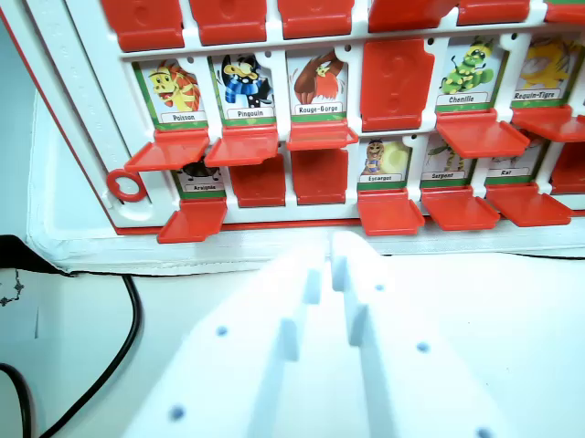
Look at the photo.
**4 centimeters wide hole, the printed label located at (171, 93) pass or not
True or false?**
true

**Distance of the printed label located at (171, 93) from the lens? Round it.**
Approximately 0.14 meters.

